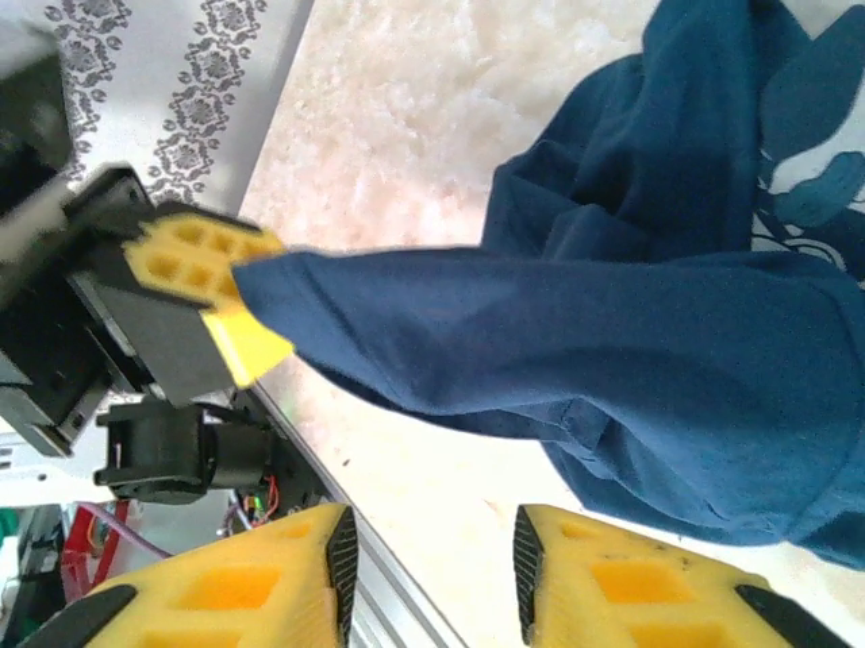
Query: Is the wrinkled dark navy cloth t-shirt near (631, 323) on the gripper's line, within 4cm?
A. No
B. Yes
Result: A
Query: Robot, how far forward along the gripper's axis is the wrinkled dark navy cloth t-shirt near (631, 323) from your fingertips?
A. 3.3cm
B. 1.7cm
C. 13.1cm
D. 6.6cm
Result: D
